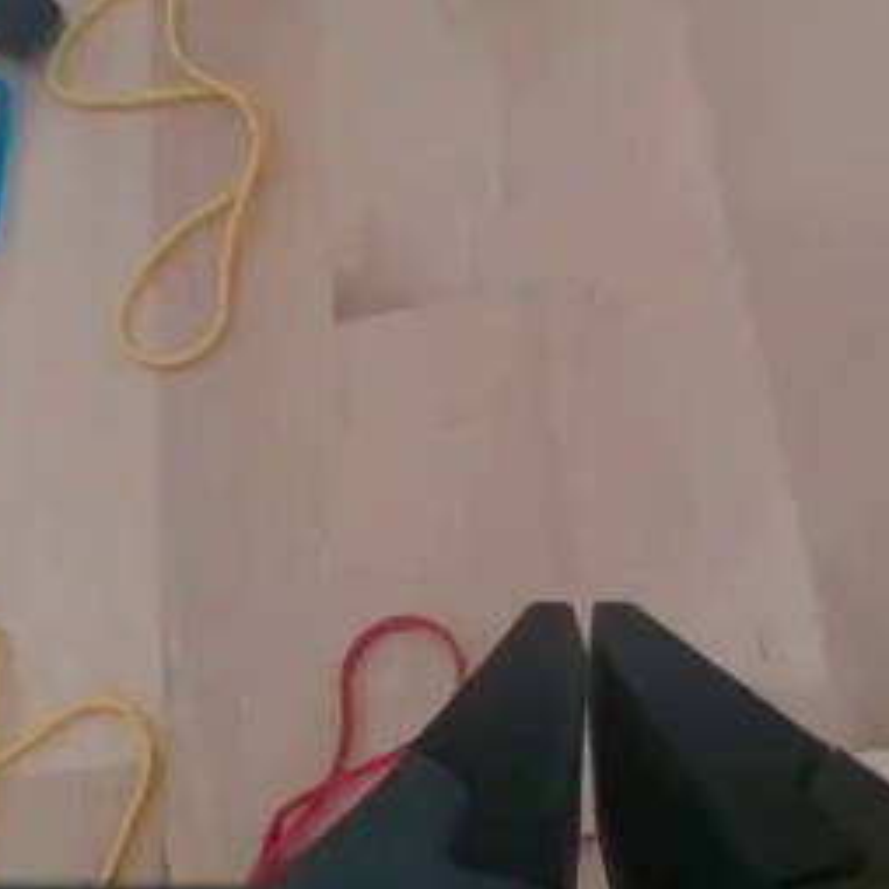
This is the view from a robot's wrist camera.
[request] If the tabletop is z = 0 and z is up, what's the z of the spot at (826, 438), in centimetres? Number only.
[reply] 0.0
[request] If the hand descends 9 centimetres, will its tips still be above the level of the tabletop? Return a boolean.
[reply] true
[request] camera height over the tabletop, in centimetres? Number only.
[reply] 23.0
